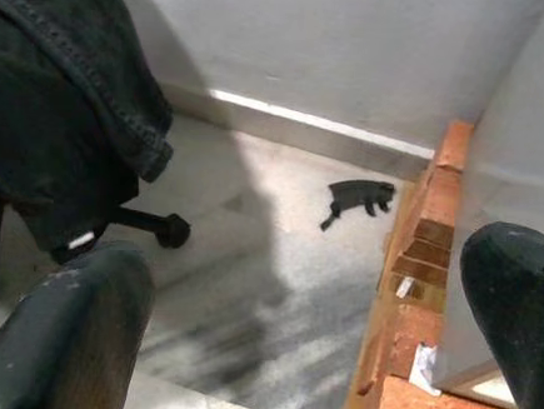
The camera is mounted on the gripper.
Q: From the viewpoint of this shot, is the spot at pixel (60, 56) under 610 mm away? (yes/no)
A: yes
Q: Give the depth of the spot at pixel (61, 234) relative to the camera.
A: From the viewpoint of this photo, the spot at pixel (61, 234) is 43 cm away.
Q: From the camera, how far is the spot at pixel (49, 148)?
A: Along the camera's viewing axis, the spot at pixel (49, 148) is 42 cm out.
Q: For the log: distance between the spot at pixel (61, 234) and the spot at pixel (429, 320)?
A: The real-world distance between the spot at pixel (61, 234) and the spot at pixel (429, 320) is approximately 43 cm.
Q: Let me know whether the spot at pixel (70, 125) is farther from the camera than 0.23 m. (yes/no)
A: yes
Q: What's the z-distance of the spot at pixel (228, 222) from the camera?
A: The camera sees the spot at pixel (228, 222) at a depth of 88 cm.
